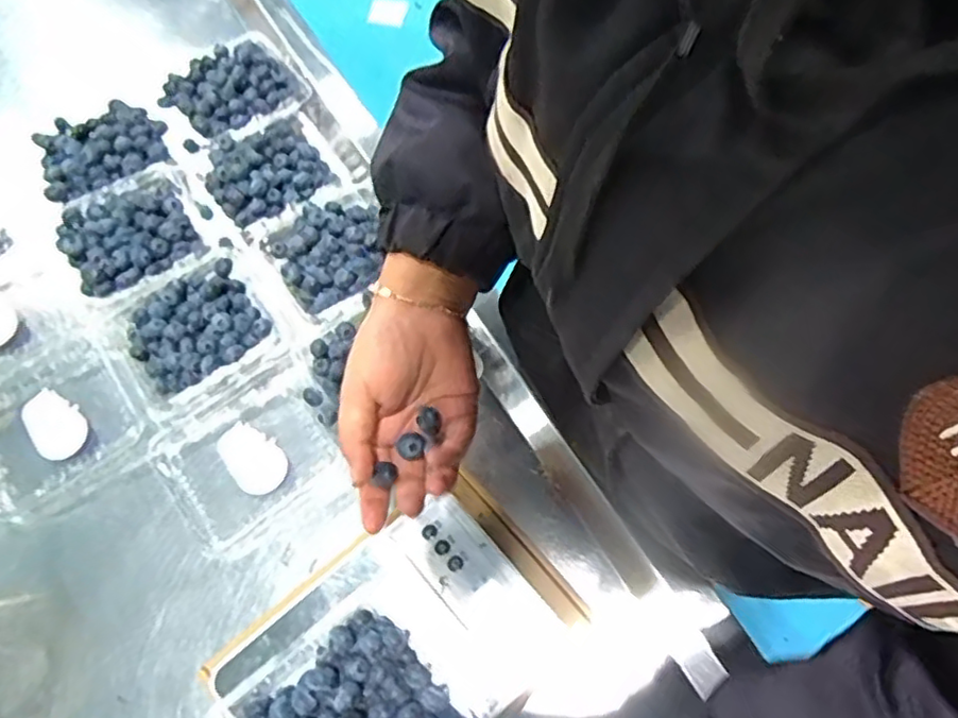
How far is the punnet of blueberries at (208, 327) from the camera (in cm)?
53.6
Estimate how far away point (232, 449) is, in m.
0.494
